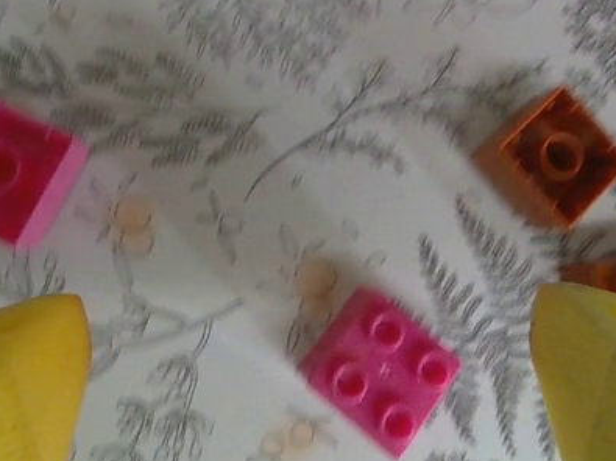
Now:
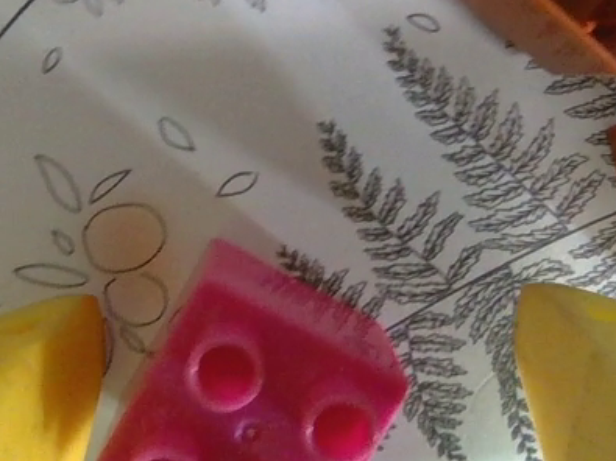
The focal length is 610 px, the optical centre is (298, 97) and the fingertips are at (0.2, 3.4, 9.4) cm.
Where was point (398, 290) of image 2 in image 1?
[448, 332]
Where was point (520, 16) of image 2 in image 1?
[523, 198]
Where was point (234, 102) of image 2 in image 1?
[380, 216]
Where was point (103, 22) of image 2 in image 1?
[325, 167]
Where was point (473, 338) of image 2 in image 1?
[484, 368]
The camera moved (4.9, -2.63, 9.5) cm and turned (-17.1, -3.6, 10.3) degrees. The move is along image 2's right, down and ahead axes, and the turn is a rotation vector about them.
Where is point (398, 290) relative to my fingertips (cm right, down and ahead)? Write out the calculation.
In image 1: (448, 332)
Lens distortion: small
With the camera's turn undone = (448, 332) rotated by (17.1, 3.6, -10.3) degrees = (501, 111)
Disparity in y = 111 - 290 = -179 px
Pixels from centre = 111 - 97 = 14 px
Depth = (focal length * move down - pixels from centre * move ahead) / disparity = (610 * (-2.63) - 14 * 9.5) / (-179) = (-1604.3 - 133) / (-179) = -1737.3 / (-179) = 9.7 cm
Right of the camera = (x - centre x) * depth / focal length = (398 - 298) * 9.7 / 610 = 1.6 cm
Down from the camera = (y - centre y) * depth / focal length = (290 - 97) * 9.7 / 610 = 3.1 cm
Offset = (right, down, depth) - fingertips = (1.6, 3.1, 9.7) - (0.2, 3.4, 9.4) = (1.4, -0.3, 0.3) cm
Between the fingers? yes
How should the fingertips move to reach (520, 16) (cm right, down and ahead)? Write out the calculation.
In image 1: (523, 198)
Lens distortion: too large to triangulate
Estimated depth ~ 8.2 cm
Right of the camera = (x - centre x) * depth / focal length = (520 - 298) * 8.2 / 610 = 3.0 cm
Down from the camera = (y - centre y) * depth / focal length = (16 - 97) * 8.2 / 610 = -1.1 cm
Offset = (right, down, depth) - fingertips = (3.0, -1.1, 8.2) - (0.2, 3.4, 9.4) = (2.8, -4.5, -1.2) cm
Between the fingers? no
